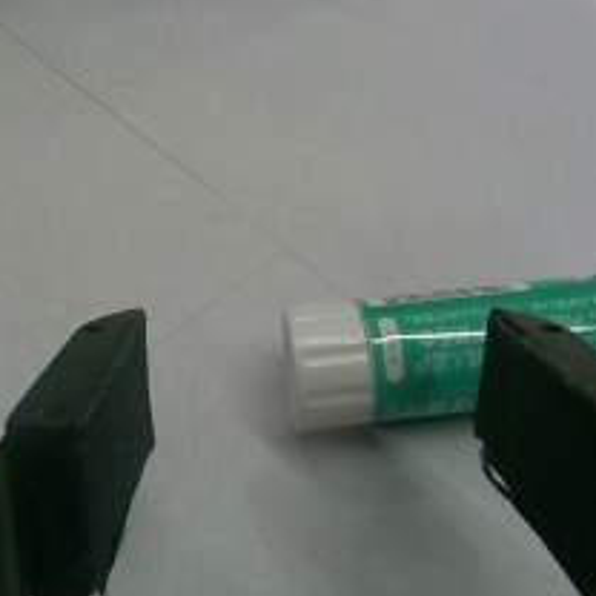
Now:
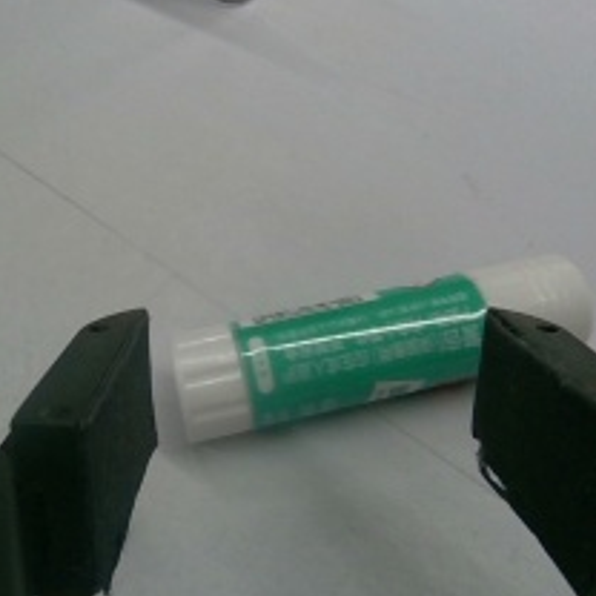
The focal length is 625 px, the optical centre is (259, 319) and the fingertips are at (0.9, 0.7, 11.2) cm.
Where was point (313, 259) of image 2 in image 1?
[441, 246]
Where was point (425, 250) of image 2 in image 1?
[568, 246]
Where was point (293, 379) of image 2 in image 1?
[427, 369]
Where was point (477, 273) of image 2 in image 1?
out of view
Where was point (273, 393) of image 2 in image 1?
[402, 383]
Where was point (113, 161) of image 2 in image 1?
[224, 127]
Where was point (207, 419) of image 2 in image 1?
[324, 405]
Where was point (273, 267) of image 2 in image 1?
[395, 251]
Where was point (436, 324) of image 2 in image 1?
out of view
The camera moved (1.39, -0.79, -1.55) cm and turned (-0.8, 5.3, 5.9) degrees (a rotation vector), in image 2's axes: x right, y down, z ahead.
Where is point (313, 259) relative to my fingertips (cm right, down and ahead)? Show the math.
Match in image 1: (441, 246)
Lens distortion: small
Corrected for the turn = (441, 246) rotated by (0.8, -5.3, -5.9) degrees = (371, 224)
Disparity in x = 371 − 313 = 58 px
Pixels from centre = 371 − 259 = 112 px
Depth = (focal length × move right − pixels from centre × move ahead) / disparity = (625 × 1.39 − 112 × (-1.55)) / 58 = (868.75 − (-173.6)) / 58 = 1042.35 / 58 = 18.0 cm
Right of the camera = (x − centre x) × depth / focal length = (313 − 259) × 18.0 / 625 = 1.6 cm
Down from the camera = (y − centre y) × depth / focal length = (259 − 319) × 18.0 / 625 = -1.7 cm
Offset = (right, down, depth) − fingertips = (1.6, -1.7, 18.0) − (0.9, 0.7, 11.2) = (0.7, -2.4, 6.8) cm
Would closing now pinch that exact spot? no
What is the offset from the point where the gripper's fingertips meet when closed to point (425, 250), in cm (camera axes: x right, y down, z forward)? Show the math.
Match in image 1: (568, 246)
Lens distortion: small
Corrected for the turn = (568, 246) rotated by (0.8, -5.3, -5.9) degrees = (491, 213)
Disparity in x = 491 − 425 = 66 px
Pixels from centre = 491 − 259 = 232 px
Depth = (focal length × move right − pixels from centre × move ahead) / disparity = (625 × 1.39 − 232 × (-1.55)) / 66 = (868.75 − (-359.6)) / 66 = 1228.35 / 66 = 18.6 cm
Right of the camera = (x − centre x) × depth / focal length = (425 − 259) × 18.6 / 625 = 4.9 cm
Down from the camera = (y − centre y) × depth / focal length = (250 − 319) × 18.6 / 625 = -2.1 cm
Offset = (right, down, depth) − fingertips = (4.9, -2.1, 18.6) − (0.9, 0.7, 11.2) = (4.0, -2.8, 7.4) cm
Would closing now pinch that exact spot? no
